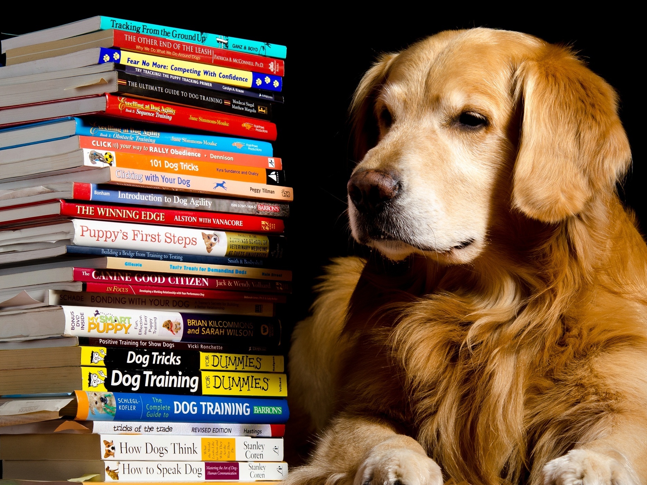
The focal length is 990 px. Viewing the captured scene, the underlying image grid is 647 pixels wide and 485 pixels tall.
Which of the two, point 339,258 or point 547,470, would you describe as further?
point 339,258

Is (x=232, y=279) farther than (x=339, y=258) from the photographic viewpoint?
No

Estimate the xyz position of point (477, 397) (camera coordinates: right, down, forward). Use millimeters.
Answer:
(365, 367, 2336)

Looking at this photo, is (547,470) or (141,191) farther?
(141,191)

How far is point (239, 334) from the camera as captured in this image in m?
2.56

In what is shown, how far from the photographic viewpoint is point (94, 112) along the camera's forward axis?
2401 mm

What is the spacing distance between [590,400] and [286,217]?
937 millimetres

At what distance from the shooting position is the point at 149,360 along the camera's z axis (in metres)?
2.40

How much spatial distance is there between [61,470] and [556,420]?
3.78 feet

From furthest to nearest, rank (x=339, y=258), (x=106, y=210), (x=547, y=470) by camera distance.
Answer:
(x=339, y=258) → (x=106, y=210) → (x=547, y=470)

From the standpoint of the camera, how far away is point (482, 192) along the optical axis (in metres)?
2.41

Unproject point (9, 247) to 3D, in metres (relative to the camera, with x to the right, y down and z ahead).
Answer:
(-0.77, 0.01, 2.48)

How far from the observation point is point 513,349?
2.35m

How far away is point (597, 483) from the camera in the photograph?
1825 millimetres

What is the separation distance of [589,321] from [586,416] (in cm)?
23

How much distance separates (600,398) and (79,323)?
121 cm

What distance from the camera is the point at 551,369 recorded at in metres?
2.30

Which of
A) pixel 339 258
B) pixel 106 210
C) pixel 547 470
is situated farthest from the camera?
pixel 339 258

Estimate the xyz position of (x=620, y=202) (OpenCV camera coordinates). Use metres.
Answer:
(0.77, -0.10, 2.55)

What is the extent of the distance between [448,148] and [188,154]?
0.65 m

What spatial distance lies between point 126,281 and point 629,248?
1.23m

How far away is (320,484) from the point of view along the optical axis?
225 centimetres

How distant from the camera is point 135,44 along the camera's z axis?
246 cm
